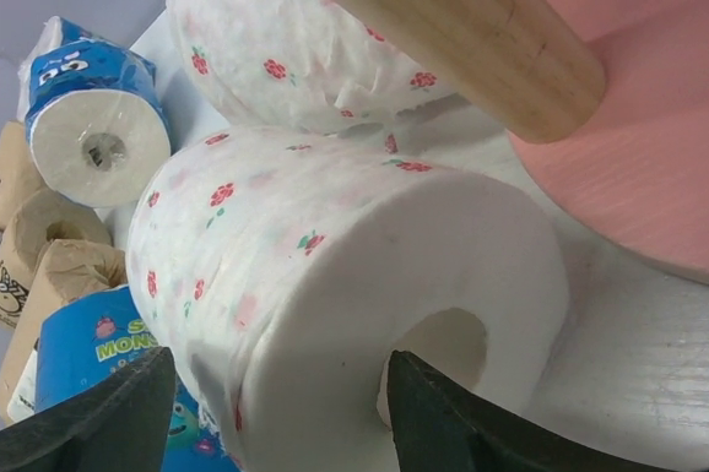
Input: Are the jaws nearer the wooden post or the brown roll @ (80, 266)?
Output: That would be the wooden post.
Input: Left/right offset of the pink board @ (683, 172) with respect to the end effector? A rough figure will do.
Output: Estimate: 0.10 meters to the right.
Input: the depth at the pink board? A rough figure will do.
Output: It's roughly 0.13 meters from the lens.
